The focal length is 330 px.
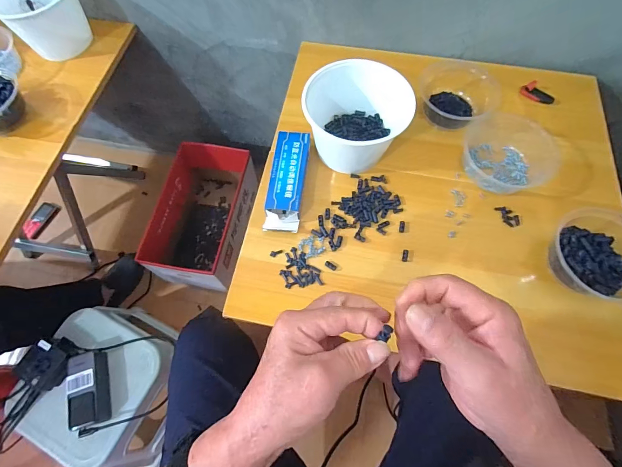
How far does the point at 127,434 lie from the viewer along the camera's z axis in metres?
0.673

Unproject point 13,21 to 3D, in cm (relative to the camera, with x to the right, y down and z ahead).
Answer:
(-59.5, -42.4, 63.1)

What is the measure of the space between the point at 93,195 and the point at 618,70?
1.497 metres

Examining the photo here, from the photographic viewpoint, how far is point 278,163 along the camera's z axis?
55.6 cm

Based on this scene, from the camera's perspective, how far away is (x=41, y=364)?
0.657 meters

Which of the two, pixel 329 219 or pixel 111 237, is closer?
pixel 329 219

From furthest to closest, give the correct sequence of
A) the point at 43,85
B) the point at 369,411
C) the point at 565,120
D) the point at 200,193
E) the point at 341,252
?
1. the point at 200,193
2. the point at 369,411
3. the point at 43,85
4. the point at 565,120
5. the point at 341,252

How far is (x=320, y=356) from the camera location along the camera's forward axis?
239 mm

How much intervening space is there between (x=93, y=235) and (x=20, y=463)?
63.5 centimetres

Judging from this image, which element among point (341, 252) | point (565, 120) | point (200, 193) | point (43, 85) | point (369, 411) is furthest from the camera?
point (200, 193)

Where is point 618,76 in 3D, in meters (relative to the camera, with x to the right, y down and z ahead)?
(0.602, -0.308, 0.669)

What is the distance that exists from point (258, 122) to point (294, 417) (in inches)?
35.37

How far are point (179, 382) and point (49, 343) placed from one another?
1.298 feet

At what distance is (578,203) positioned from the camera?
21.69 inches

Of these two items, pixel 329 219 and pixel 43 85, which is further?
pixel 43 85

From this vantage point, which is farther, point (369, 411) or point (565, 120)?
point (369, 411)

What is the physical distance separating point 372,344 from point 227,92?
32.09 inches

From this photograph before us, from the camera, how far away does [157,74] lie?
87.8 centimetres

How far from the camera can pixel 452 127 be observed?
0.608 m

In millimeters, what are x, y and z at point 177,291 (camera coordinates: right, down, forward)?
(-429, 184, 1061)

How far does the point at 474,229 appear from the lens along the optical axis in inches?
21.29

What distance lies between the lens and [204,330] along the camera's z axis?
524 millimetres

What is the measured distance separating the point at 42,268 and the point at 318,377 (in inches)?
46.78
